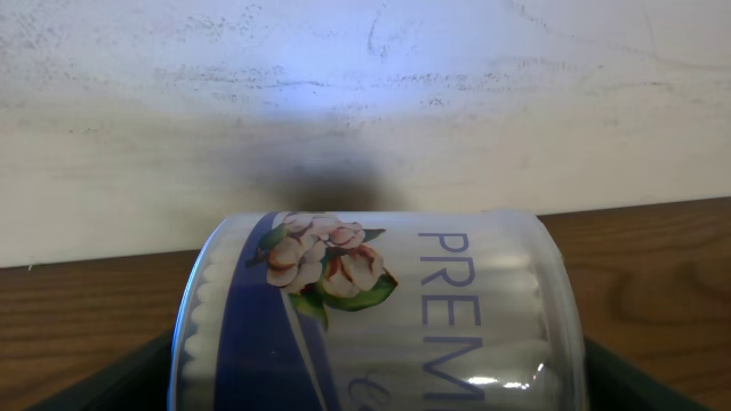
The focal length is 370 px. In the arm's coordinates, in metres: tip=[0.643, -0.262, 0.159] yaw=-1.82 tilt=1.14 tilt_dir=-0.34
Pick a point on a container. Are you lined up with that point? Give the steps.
Container: pixel (359, 312)
Where the gripper would land if it went straight down: (364, 337)
Offset right in the image ~ -0.006 m
Offset up in the image ~ -0.002 m
Image right, in the arm's axes = (cos(yaw), sin(yaw)) = (cos(-1.82), sin(-1.82)) = (-0.247, -0.969)
Image up, in the arm's axes = (-sin(yaw), cos(yaw)) = (0.969, -0.247)
Move = offset right * image right + offset up * image up = -0.006 * (-0.247, -0.969) + (-0.002) * (0.969, -0.247) = (0.000, 0.006) m
New position = tip + move = (0.643, -0.262) + (0.000, 0.006) = (0.643, -0.256) m
Distance to move = sqrt(0.000**2 + 0.006**2) = 0.006 m
Lined up (within 0.02 m)? 0.006 < 0.02, so yes
